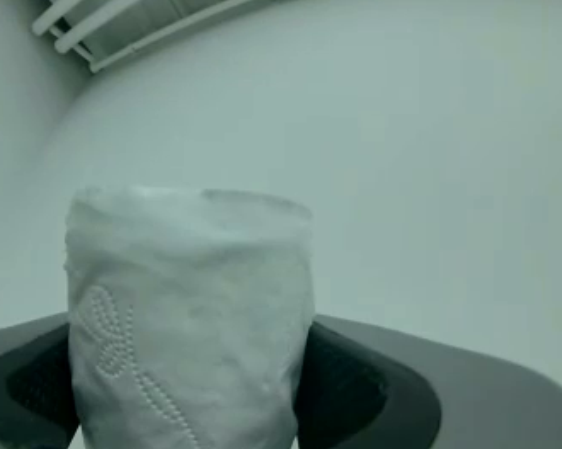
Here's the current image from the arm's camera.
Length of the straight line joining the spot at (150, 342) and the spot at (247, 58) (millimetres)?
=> approx 1011 mm
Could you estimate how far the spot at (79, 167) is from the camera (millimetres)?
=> The spot at (79, 167) sits about 749 mm away.
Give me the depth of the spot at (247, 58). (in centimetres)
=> Depth: 84 cm.
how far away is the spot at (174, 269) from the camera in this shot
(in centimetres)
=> I'd say 7 cm.
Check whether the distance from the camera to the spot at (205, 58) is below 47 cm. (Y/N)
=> N
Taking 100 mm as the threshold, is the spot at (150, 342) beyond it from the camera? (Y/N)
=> N
